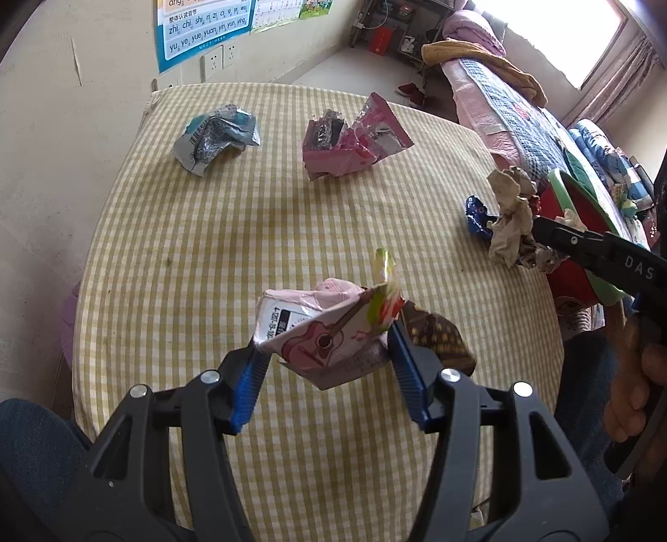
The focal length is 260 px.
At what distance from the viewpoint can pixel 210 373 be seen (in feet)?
0.24

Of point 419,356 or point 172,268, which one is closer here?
point 419,356

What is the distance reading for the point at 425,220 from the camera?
255 mm

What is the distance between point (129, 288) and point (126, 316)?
0.02 meters

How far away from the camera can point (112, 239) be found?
6.31 inches

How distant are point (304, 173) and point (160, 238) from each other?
147mm

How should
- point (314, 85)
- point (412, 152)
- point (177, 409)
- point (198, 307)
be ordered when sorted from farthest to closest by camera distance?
point (314, 85) > point (412, 152) > point (198, 307) > point (177, 409)

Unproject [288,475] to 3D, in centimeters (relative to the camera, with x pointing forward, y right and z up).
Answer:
(13.5, -3.0, -14.1)

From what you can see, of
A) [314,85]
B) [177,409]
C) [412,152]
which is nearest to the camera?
[177,409]

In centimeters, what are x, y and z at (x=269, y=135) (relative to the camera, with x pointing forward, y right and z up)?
(24.9, -7.0, 14.7)

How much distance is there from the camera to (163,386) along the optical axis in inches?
5.34

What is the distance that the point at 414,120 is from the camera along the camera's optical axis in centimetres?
34.2

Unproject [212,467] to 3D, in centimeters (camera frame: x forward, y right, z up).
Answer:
(4.0, -2.7, -4.4)

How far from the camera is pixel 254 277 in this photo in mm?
185

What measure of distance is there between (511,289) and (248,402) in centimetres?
29.6

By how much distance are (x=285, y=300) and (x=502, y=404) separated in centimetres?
8.9

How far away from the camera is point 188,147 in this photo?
19.7 centimetres

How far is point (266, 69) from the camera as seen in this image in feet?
2.61

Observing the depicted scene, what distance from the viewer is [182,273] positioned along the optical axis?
0.561 feet

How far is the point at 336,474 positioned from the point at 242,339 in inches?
4.70

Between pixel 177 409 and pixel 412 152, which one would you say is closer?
pixel 177 409

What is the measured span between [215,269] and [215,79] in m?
0.74

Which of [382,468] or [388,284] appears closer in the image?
[388,284]
